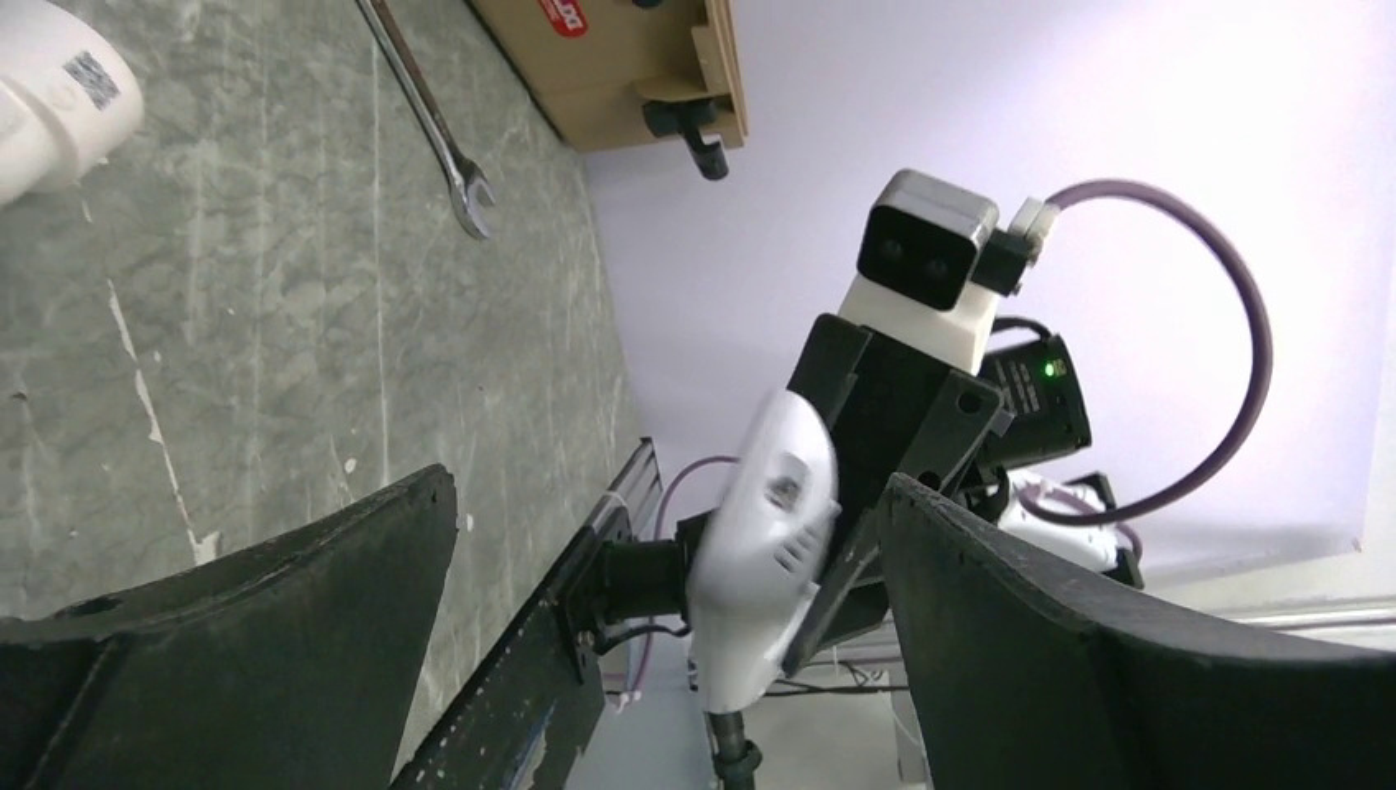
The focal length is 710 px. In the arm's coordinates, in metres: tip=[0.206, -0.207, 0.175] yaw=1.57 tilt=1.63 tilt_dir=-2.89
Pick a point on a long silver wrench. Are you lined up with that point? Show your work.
Long silver wrench: pixel (468, 181)
Where the gripper would land, going straight down: (16, 595)
Offset right in the image ≈ 0.015 m
Offset up in the image ≈ 0.330 m
Image right, in the arm's axes = (cos(yaw), sin(yaw)) = (cos(1.57), sin(1.57)) = (0.001, 1.000)
Image up, in the arm's axes = (-sin(yaw), cos(yaw)) = (-1.000, 0.001)
Move = offset right × image right + offset up × image up = 0.015 × (0.001, 1.000) + 0.330 × (-1.000, 0.001) = (-0.330, 0.015) m
Goal = tip + move = (0.206, -0.207) + (-0.330, 0.015) = (-0.124, -0.192) m
Distance to move = √((-0.330)² + 0.015²) = 0.330 m
Lined up (within 0.02 m)? 0.330 ≥ 0.02, so no
